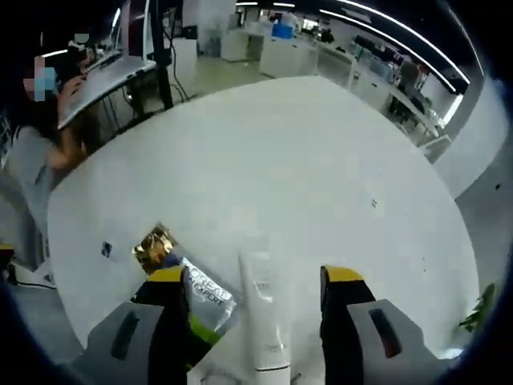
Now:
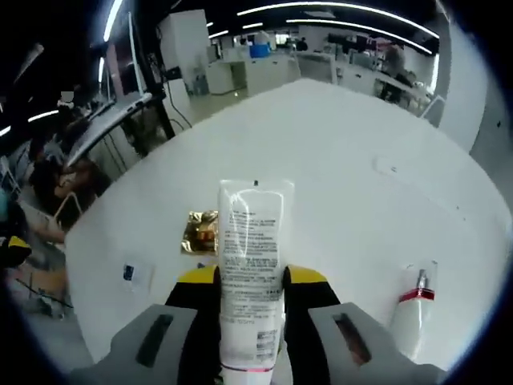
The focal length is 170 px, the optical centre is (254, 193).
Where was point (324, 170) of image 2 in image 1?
[308, 186]
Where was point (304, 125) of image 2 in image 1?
[304, 129]
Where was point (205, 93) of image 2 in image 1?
[216, 56]
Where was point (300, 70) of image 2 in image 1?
[317, 62]
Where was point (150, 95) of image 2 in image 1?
[153, 63]
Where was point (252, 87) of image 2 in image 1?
[264, 65]
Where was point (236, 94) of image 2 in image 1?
[246, 64]
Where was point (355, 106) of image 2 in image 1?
[361, 120]
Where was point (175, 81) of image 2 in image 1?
[188, 41]
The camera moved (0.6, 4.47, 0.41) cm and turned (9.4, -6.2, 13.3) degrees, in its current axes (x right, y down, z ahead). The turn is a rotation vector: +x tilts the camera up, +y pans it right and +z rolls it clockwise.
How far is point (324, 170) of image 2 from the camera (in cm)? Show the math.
In image 1: (308, 186)
Lens distortion: small
Corrected for the turn = (308, 186) rotated by (-9.4, 6.2, -13.3) degrees = (329, 199)
Parallax in y = 199 - 170 = 29 px
Pixels from centre = 199 - 193 = 6 px
Depth = (focal length * move down - pixels from centre * move ahead) / parallax = (170 * 4.47 - 6 * 0.41) / 29 = (759.9 - 2.46) / 29 = 757.44 / 29 = 26.1 cm
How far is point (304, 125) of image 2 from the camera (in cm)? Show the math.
In image 1: (304, 129)
Lens distortion: too large to triangulate
Depth by eye ≈ 36.2 cm
